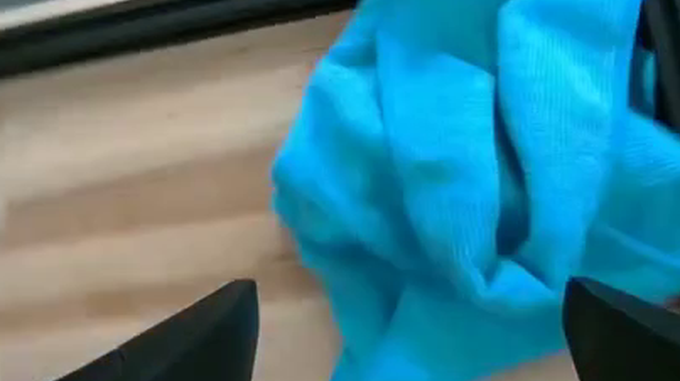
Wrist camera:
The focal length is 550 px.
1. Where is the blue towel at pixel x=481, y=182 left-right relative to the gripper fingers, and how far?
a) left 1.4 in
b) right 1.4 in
b) right 1.4 in
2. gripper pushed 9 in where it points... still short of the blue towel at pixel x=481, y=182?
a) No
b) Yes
a) No
